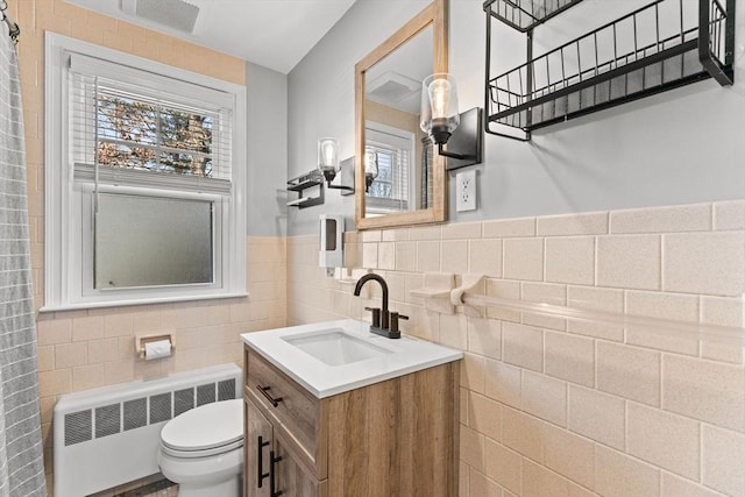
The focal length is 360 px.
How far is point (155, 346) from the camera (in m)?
2.00
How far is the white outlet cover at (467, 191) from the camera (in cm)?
119.0
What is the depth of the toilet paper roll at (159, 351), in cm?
197.0
